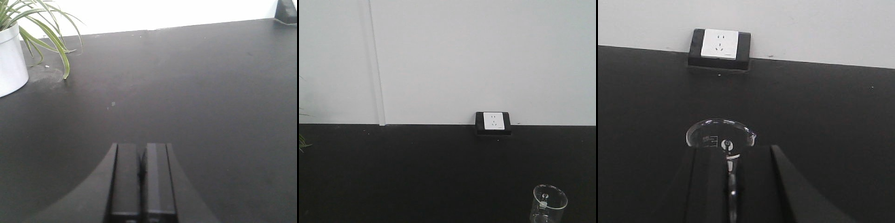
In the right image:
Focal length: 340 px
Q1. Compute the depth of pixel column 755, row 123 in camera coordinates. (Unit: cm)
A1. About 58.6 cm.

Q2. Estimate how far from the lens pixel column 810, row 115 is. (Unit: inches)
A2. 24.7 in.

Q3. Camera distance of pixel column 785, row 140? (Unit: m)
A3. Its depth is about 0.548 m.

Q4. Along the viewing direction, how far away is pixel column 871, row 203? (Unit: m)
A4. The depth is 0.442 m.

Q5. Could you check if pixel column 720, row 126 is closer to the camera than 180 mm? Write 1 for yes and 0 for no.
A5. 0

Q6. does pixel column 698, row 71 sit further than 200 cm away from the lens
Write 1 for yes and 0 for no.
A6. 0

